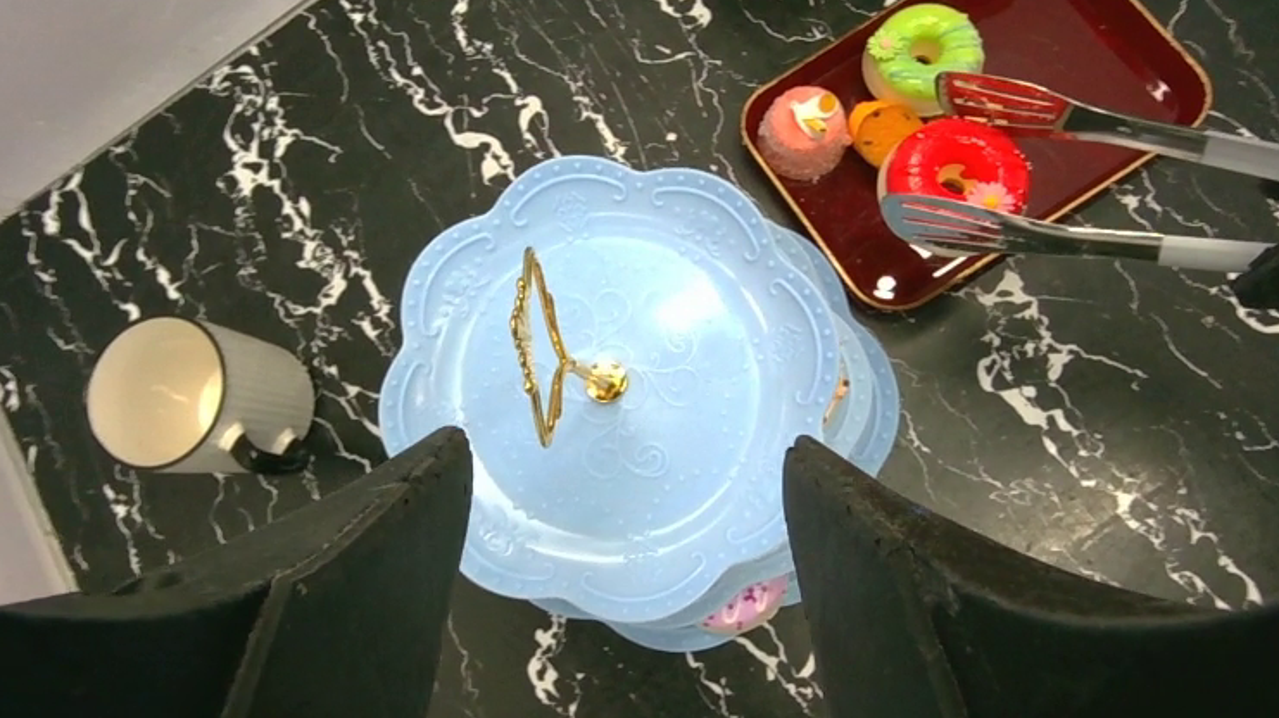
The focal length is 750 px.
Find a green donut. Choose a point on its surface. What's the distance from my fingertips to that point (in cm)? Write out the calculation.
Where the fingertips would meet: pixel (623, 443), depth ≈ 14.9 cm
Green donut: pixel (926, 44), depth ≈ 45.2 cm
Forward = object depth - fingertip depth = 45.2 - 14.9 = 30.3 cm
Right of the fingertips ≈ 18.0 cm
Down from the fingertips ≈ -20.7 cm
Total distance = sqrt(forward^2 + right^2 + down^2) = sqrt(30.3^2 + 18.0^2 + (-20.7)^2) = 40.9 cm
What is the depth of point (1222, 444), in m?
0.412
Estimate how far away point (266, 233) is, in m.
0.526
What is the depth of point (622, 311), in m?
0.259
